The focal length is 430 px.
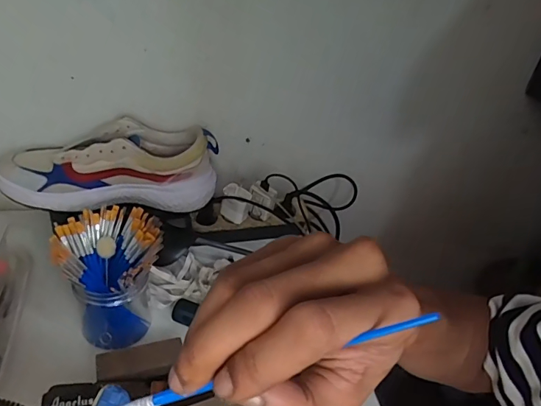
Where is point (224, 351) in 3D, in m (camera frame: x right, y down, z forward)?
(-0.018, 0.057, 0.164)

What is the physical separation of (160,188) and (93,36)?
227 mm

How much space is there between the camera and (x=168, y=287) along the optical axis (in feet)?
1.941

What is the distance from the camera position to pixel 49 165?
1.807 ft

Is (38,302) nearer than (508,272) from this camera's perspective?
Yes

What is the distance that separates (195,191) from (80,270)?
200 mm

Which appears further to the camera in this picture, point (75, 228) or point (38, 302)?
point (38, 302)

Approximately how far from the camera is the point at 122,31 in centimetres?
57.0

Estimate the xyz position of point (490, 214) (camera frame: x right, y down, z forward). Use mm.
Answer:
(492, 25, 1007)

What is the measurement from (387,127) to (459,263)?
41.5 cm

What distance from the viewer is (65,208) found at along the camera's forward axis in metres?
0.574

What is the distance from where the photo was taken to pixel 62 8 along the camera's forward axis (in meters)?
0.546

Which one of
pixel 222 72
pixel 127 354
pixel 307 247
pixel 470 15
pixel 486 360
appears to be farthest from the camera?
pixel 222 72

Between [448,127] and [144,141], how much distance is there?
60.6 centimetres

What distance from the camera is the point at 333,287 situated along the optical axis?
0.574 ft

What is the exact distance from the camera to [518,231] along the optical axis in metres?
1.021

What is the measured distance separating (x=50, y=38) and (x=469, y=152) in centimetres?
80.5

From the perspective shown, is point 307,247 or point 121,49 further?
point 121,49

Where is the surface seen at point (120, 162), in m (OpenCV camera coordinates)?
(-0.199, -0.053, 0.557)

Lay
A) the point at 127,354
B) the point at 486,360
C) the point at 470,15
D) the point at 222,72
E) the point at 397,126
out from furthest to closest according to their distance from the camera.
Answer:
the point at 222,72
the point at 397,126
the point at 470,15
the point at 127,354
the point at 486,360

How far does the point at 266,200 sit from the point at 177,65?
0.236 m

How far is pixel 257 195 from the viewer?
66.1 centimetres

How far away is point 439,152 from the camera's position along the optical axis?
0.929 meters
